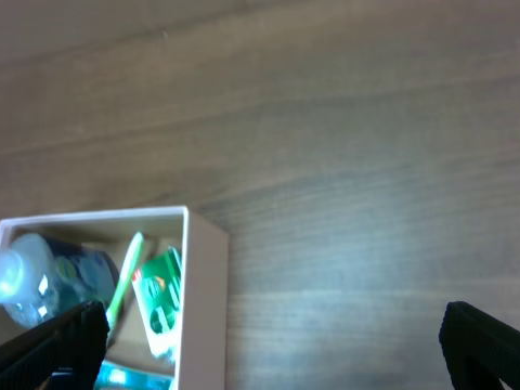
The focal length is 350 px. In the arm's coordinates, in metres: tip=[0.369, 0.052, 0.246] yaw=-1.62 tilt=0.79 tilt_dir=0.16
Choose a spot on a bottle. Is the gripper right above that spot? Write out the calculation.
Bottle: pixel (13, 272)
Where the gripper would land: (322, 320)
Gap right in the picture ~ -0.227 m
Gap up in the picture ~ 0.032 m
Picture right, in the arm's axes = (cos(yaw), sin(yaw)) = (cos(-1.62), sin(-1.62)) = (-0.049, -0.999)
Picture up, in the arm's axes = (-sin(yaw), cos(yaw)) = (0.999, -0.049)
Move = gap right * picture right + gap up * picture up = -0.227 * (-0.049, -0.999) + 0.032 * (0.999, -0.049) = (0.043, 0.225) m
Target = tip + move = (0.369, 0.052) + (0.043, 0.225) = (0.412, 0.277) m
Distance to move = sqrt(0.043**2 + 0.225**2) = 0.229 m
Lined up (within 0.02 m)? 0.229 >= 0.02, so no
